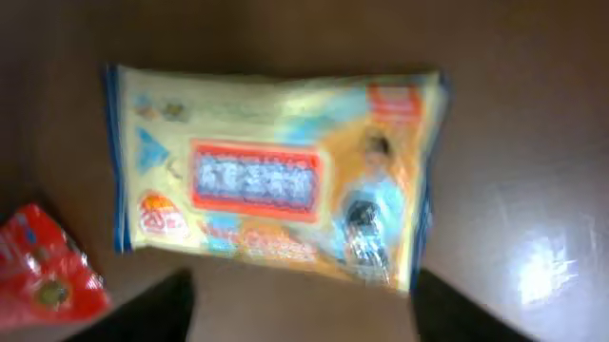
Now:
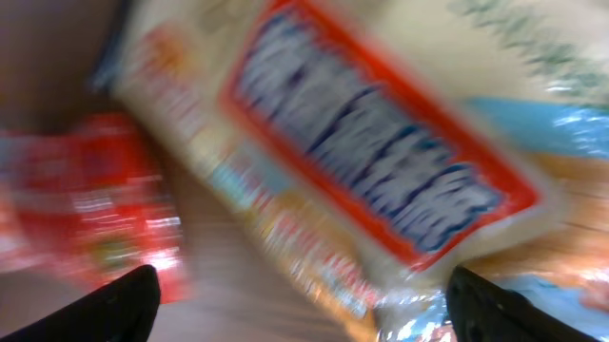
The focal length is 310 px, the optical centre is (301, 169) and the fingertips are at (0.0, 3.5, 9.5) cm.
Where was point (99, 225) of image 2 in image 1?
[36, 277]
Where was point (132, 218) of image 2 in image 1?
[57, 266]
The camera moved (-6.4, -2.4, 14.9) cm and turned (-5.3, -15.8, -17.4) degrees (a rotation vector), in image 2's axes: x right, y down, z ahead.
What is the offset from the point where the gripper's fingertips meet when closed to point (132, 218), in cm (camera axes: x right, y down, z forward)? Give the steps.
In image 1: (57, 266)
Lens distortion: small
Without the rotation = (57, 266) rotated by (5.3, 15.8, 17.4) degrees = (164, 171)
Parallax in y = 171 − 218 = -47 px
Pixels from centre = 171 − 169 = 2 px
Depth = (focal length × move down − pixels from centre × move ahead) / parallax = (310 × (-2.4) − 2 × 14.9) / (-47) = (-744 − 29.8) / (-47) = -773.8 / (-47) = 16.5 cm
Right of the camera = (x − centre x) × depth / focal length = (132 − 301) × 16.5 / 310 = -9.0 cm
Down from the camera = (y − centre y) × depth / focal length = (218 − 169) × 16.5 / 310 = 2.6 cm
Offset = (right, down, depth) − fingertips = (-9.0, 2.6, 16.5) − (0.0, 3.5, 9.5) = (-9.0, -0.9, 7.0) cm
Between the fingers? no
